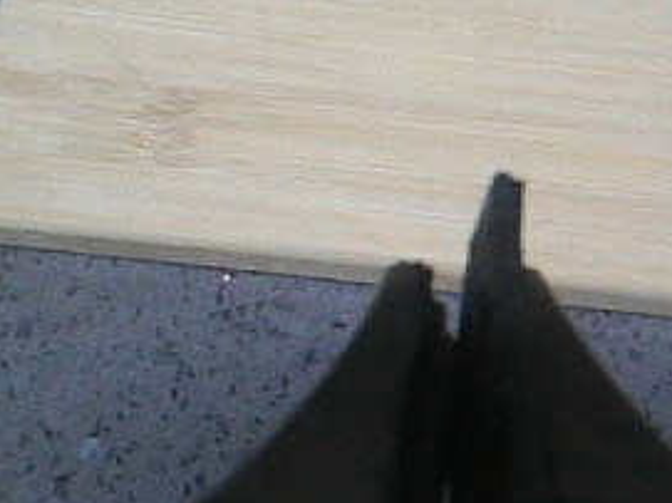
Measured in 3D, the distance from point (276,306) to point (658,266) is 3 inches.
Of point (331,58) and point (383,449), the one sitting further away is point (331,58).
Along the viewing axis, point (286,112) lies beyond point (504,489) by 7 inches.
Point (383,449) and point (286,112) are 7 inches apart.
